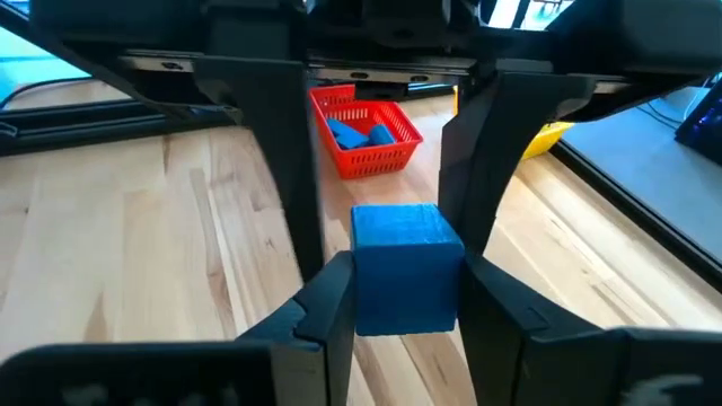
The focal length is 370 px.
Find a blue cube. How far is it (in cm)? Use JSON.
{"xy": [403, 267], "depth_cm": 10.1}
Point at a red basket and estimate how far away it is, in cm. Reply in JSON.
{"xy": [367, 152], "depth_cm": 44.9}
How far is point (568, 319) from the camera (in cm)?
6.4
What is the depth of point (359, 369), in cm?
30.5
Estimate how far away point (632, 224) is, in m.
0.471
